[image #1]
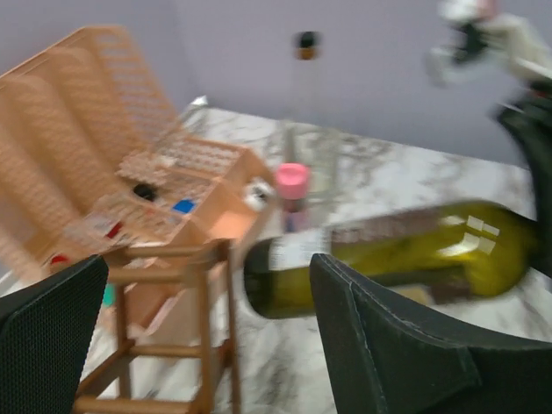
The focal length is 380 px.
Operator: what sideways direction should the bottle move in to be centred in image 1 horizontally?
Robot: left
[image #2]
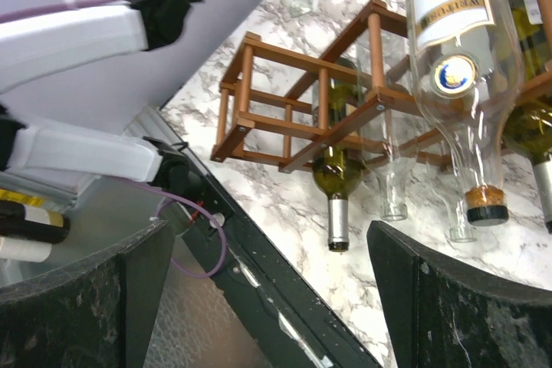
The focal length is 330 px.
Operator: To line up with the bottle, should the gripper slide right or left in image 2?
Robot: right
